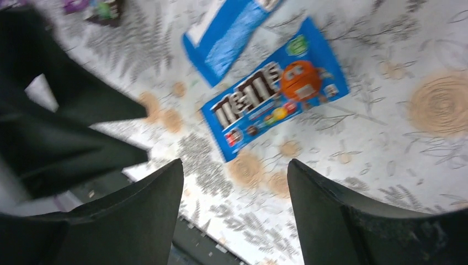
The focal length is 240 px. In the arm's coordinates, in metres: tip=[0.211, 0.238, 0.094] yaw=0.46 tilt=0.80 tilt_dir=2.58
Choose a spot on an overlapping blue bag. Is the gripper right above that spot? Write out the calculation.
Overlapping blue bag: at (296, 81)
Going straight down, the gripper lands at: (280, 136)
Error right in the image ≈ 0.020 m
Error up in the image ≈ 0.049 m
Image right, in the arm's axes = (cos(yaw), sin(yaw)) = (cos(0.46), sin(0.46)) = (0.896, 0.444)
Image up, in the arm's axes = (-sin(yaw), cos(yaw)) = (-0.444, 0.896)
Move = error right · image right + error up · image up = 0.020 · (0.896, 0.444) + 0.049 · (-0.444, 0.896) = (-0.004, 0.053) m
Target = tip + move = (0.211, 0.238) + (-0.004, 0.053) = (0.207, 0.291) m
Length of the move = √((-0.004)² + 0.053²) = 0.053 m
Lined up (within 0.02 m)? 0.053 ≥ 0.02, so no
